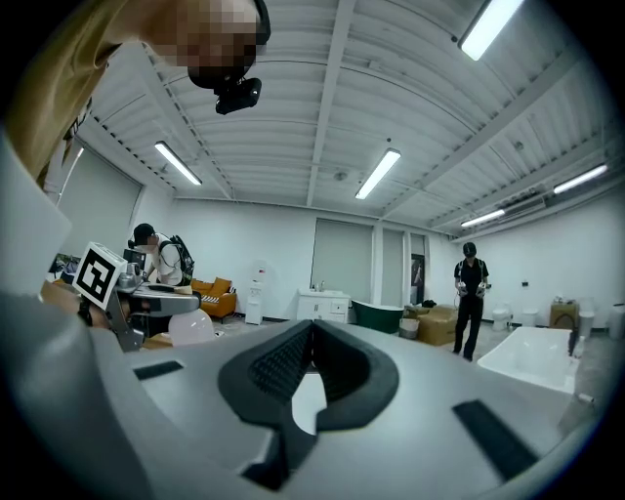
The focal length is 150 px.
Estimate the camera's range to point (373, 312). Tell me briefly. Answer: Roughly 8.4 ft from the viewpoint.
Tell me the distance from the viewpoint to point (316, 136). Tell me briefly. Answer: Looks like 4.8 ft.
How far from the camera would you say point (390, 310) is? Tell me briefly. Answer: I'd estimate 8.4 ft.
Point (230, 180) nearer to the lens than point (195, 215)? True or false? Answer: True.
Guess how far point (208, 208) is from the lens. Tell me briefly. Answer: I'd say 10.6 ft.
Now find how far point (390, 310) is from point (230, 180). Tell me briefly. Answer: 13.4 ft or so.
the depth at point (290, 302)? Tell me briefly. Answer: It's 9.9 ft away.
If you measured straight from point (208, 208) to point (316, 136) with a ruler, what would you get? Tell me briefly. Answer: They're about 10.6 ft apart.
